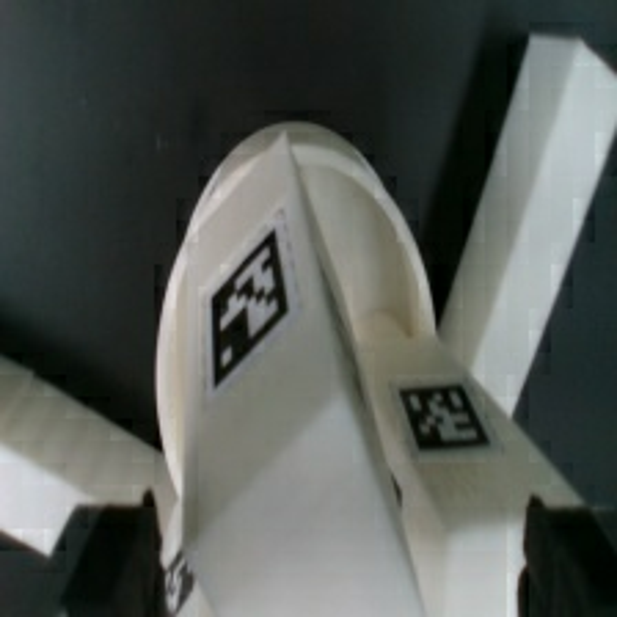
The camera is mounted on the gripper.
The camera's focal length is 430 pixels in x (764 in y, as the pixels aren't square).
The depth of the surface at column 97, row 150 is 16.5 cm.
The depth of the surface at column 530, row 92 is 16.1 cm.
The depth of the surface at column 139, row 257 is 17.4 cm.
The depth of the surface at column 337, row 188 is 16.6 cm.
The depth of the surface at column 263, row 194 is 12.0 cm.
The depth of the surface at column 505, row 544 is 10.1 cm.
